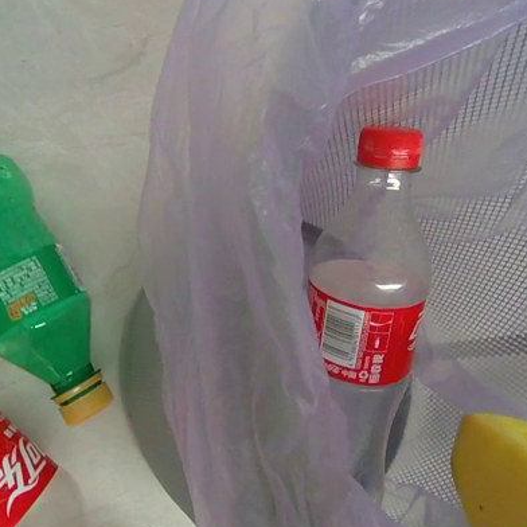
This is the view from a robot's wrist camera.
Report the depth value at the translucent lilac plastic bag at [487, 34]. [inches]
7.4 inches
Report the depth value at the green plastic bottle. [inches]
11.1 inches
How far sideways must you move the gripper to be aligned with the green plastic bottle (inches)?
left 3.7 inches
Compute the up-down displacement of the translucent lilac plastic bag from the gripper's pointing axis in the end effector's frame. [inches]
up 2.3 inches
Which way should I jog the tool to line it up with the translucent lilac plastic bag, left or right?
right
